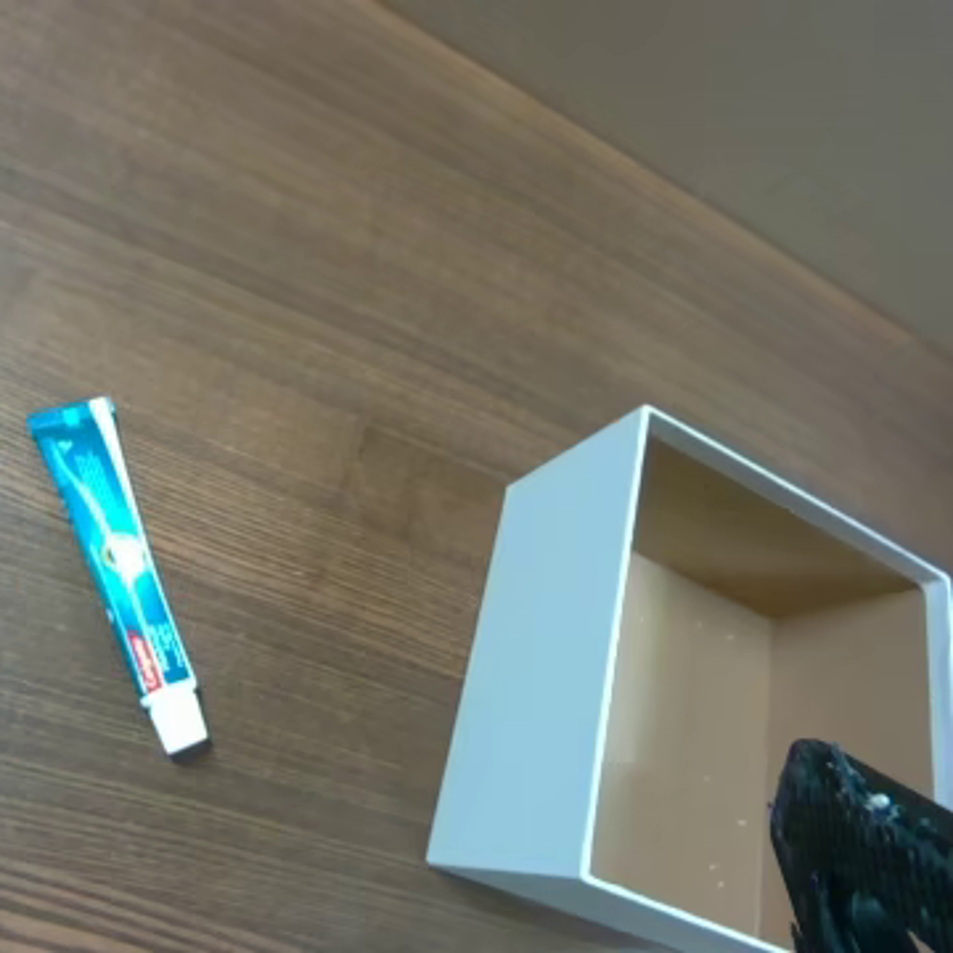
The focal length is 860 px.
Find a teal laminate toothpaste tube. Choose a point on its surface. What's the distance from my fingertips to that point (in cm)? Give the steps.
Where the fingertips would meet: pixel (358, 782), depth ≈ 9.5 cm
Teal laminate toothpaste tube: pixel (75, 432), depth ≈ 34.4 cm
Forward = object depth - fingertip depth = 34.4 - 9.5 = 24.9 cm
Right of the fingertips ≈ -11.6 cm
Down from the fingertips ≈ -5.2 cm
Straight-line distance = √(forward² + right² + down²) = √(24.9² + (-11.6)² + (-5.2)²) = 28.0 cm
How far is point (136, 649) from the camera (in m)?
0.316
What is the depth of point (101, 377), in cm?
36.6
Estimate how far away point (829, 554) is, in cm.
40.8
